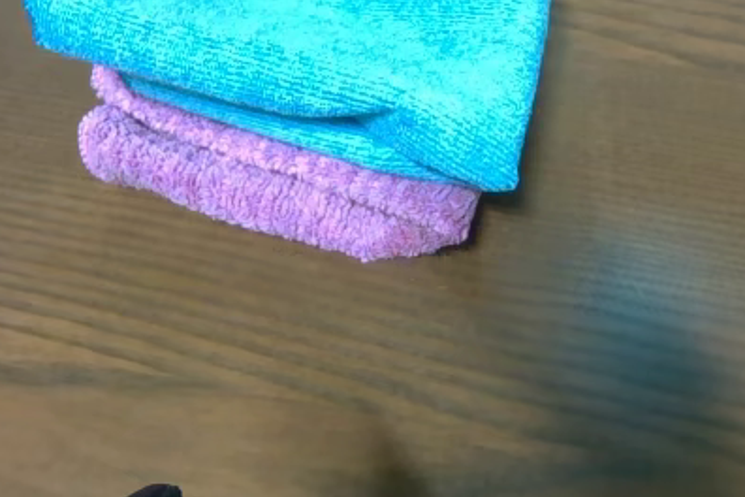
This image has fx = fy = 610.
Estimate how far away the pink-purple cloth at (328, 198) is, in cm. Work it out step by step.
True span ≈ 14.2 cm
Edge pixels: (85, 118), (460, 242)
Span in pixels = √((460 - 85)² + (242 - 118)²) = 395 px
Distance = focal length × true span / span in pixels = 610 × 14.2 / 395 = 21.9 cm
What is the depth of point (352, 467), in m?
0.184
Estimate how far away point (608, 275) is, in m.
0.216
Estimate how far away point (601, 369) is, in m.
0.198
